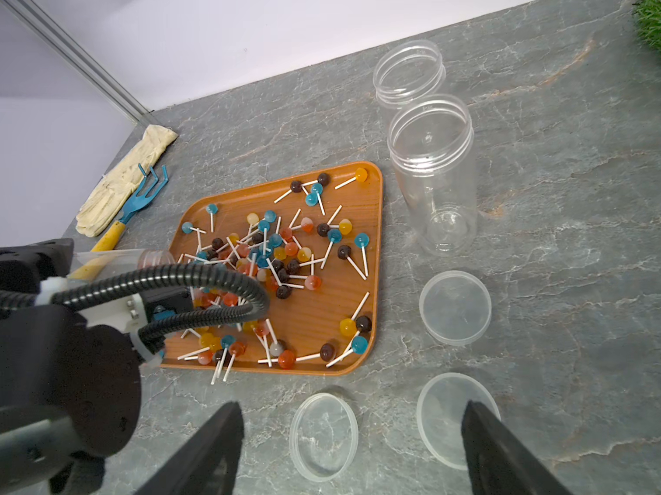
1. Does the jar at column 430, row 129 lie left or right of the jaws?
Right.
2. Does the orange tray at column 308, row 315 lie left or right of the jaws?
Left.
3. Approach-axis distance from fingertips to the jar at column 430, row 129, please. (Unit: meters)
0.140 meters.
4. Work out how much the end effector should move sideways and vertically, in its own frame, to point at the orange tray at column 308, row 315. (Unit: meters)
Left by 0.043 meters; down by 0.092 meters.
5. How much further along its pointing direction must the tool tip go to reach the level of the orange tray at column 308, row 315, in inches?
6.8 inches.
